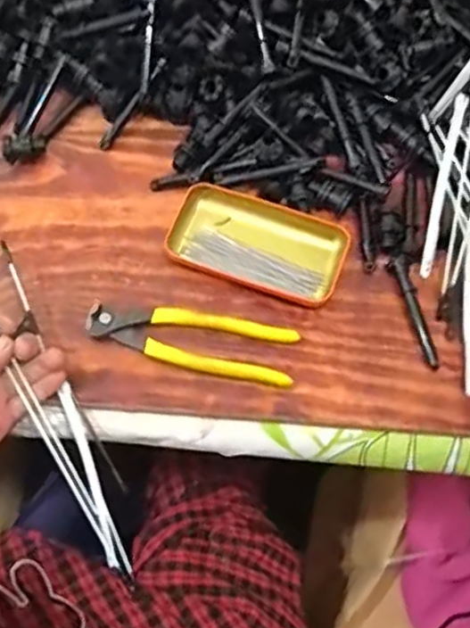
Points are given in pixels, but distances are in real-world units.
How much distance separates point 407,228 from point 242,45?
0.227m

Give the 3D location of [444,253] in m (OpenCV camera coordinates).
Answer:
(0.173, -0.049, 0.537)

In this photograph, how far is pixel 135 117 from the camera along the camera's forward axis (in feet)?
1.988

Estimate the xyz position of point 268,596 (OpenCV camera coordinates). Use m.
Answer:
(0.033, 0.273, 0.607)

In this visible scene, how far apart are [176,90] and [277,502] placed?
0.722m

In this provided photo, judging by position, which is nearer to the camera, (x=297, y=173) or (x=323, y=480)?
(x=297, y=173)

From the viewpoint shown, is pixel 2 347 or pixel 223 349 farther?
pixel 223 349

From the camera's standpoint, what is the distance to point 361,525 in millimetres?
806

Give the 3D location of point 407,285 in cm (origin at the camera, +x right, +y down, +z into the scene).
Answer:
(14.1, -2.3, 53.2)

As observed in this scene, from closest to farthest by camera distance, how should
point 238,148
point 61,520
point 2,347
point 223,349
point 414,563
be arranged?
point 2,347
point 223,349
point 238,148
point 61,520
point 414,563

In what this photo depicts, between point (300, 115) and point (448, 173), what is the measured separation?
0.135 meters

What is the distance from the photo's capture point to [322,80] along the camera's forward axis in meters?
0.595

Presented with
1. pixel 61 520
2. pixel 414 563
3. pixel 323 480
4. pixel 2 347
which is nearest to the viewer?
pixel 2 347

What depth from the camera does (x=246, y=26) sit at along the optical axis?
59.2 cm

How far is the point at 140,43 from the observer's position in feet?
1.877

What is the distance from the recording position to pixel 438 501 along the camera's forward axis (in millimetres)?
799

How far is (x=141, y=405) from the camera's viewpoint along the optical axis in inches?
19.57

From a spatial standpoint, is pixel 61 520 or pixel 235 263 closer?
pixel 235 263

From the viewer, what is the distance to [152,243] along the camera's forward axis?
0.554 metres

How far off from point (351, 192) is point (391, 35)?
6.32 inches

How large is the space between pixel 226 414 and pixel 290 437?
0.178ft

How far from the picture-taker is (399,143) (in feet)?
1.943

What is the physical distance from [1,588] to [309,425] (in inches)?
13.67
